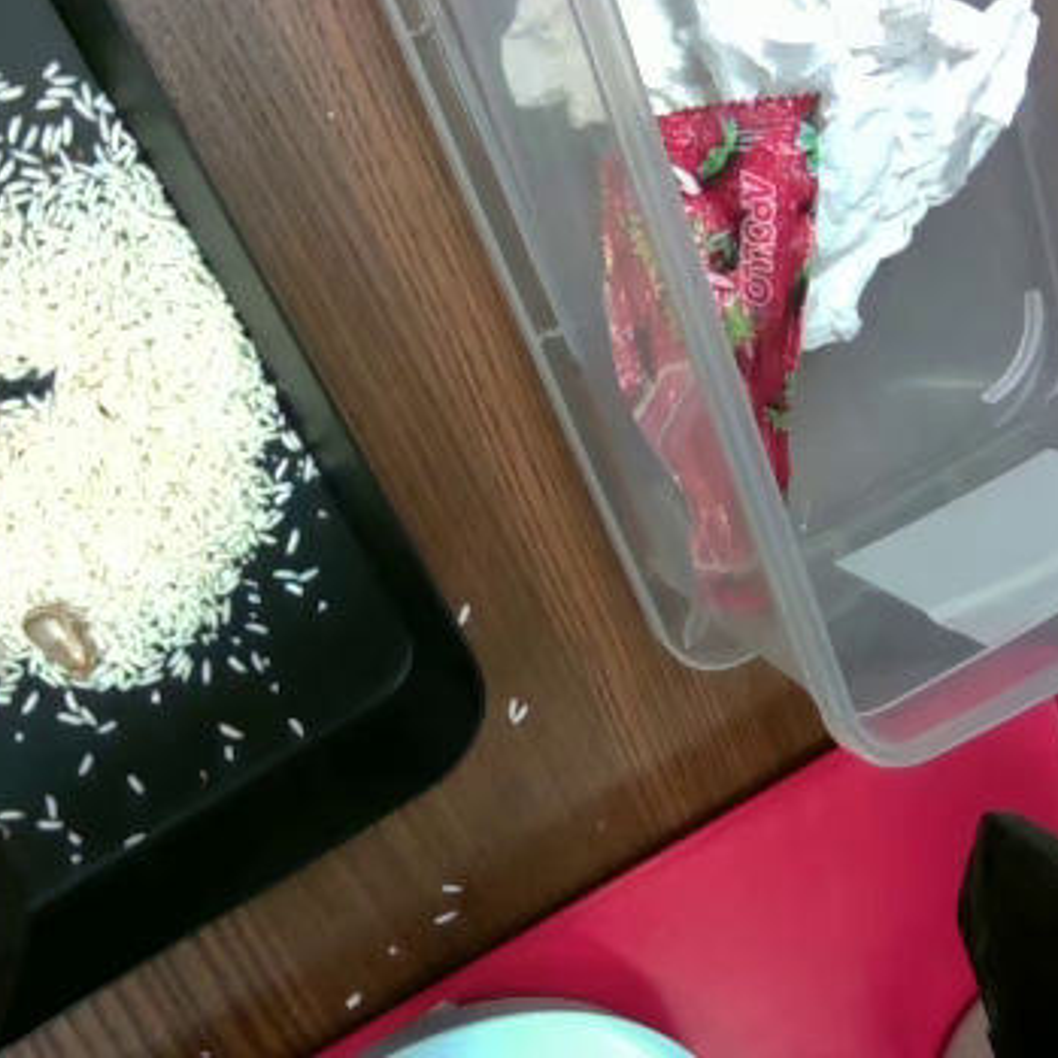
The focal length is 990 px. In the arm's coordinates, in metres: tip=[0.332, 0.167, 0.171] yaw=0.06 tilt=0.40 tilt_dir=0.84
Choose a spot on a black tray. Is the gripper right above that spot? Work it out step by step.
Black tray: pixel (244, 813)
Where the gripper would land: (295, 521)
Gap right in the picture ≈ -0.016 m
Gap up in the picture ≈ -0.082 m
Picture right, in the arm's axes = (cos(yaw), sin(yaw)) = (cos(0.06), sin(0.06)) = (0.998, 0.060)
Picture up, in the arm's axes = (-sin(yaw), cos(yaw)) = (-0.060, 0.998)
Move = gap right × picture right + gap up × picture up = -0.016 × (0.998, 0.060) + (-0.082) × (-0.060, 0.998) = (-0.011, -0.083) m
New position = tip + move = (0.332, 0.167) + (-0.011, -0.083) = (0.321, 0.084) m
Length of the move = √((-0.011)² + (-0.083)²) = 0.084 m
Lined up (within 0.02 m)? 0.084 ≥ 0.02, so no
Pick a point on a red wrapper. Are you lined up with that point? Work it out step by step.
Red wrapper: pixel (738, 143)
Where the gripper would land: (295, 521)
Gap right in the picture ≈ 0.110 m
Gap up in the picture ≈ 0.100 m
Picture right, in the arm's axes = (cos(yaw), sin(yaw)) = (cos(0.06), sin(0.06)) = (0.998, 0.060)
Picture up, in the arm's axes = (-sin(yaw), cos(yaw)) = (-0.060, 0.998)
Move = gap right × picture right + gap up × picture up = 0.110 × (0.998, 0.060) + 0.100 × (-0.060, 0.998) = (0.104, 0.106) m
New position = tip + move = (0.332, 0.167) + (0.104, 0.106) = (0.436, 0.273) m
Length of the move = √(0.104² + 0.106²) = 0.148 m
Lined up (within 0.02 m)? 0.148 ≥ 0.02, so no
